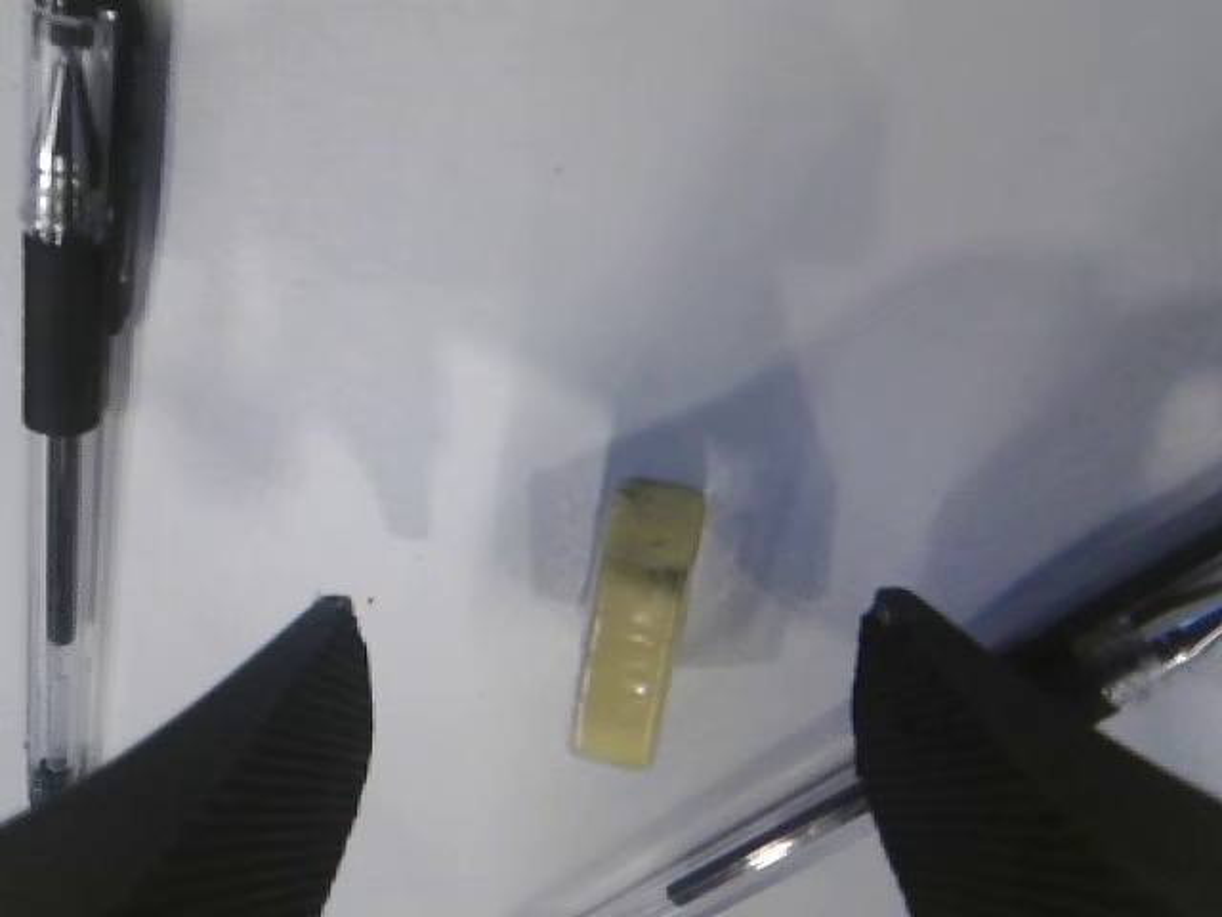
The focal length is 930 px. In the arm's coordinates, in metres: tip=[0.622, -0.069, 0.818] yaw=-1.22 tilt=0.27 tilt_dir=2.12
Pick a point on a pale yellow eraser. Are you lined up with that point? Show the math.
Pale yellow eraser: at (640, 619)
Going straight down, the gripper lands at: (605, 619)
Offset right in the image ≈ 0.005 m
Offset up in the image ≈ 0.003 m
Image right, in the arm's axes = (cos(yaw), sin(yaw)) = (cos(-1.22), sin(-1.22)) = (0.344, -0.939)
Image up, in the arm's axes = (-sin(yaw), cos(yaw)) = (0.939, 0.344)
Move = offset right × image right + offset up × image up = 0.005 × (0.344, -0.939) + 0.003 × (0.939, 0.344) = (0.005, -0.004) m
Goal = tip + move = (0.622, -0.069) + (0.005, -0.004) = (0.627, -0.073) m
Distance to move = √(0.005² + (-0.004)²) = 0.006 m
Lined up (within 0.02 m)? 0.006 < 0.02, so yes
